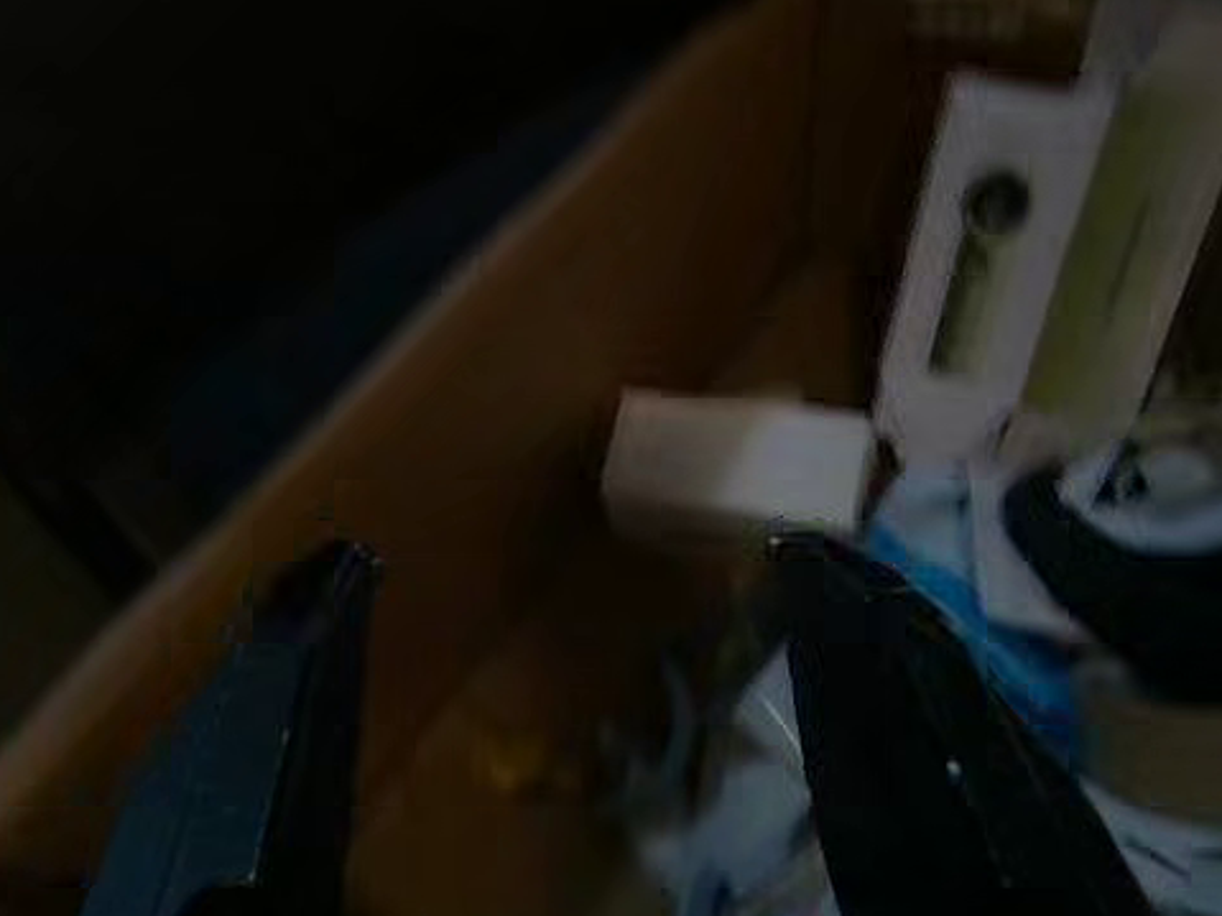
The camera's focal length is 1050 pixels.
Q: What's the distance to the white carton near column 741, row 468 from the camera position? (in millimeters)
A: ~363 millimeters.
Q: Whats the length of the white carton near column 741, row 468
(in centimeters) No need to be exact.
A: ~9 centimeters.
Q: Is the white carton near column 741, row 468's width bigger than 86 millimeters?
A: No.
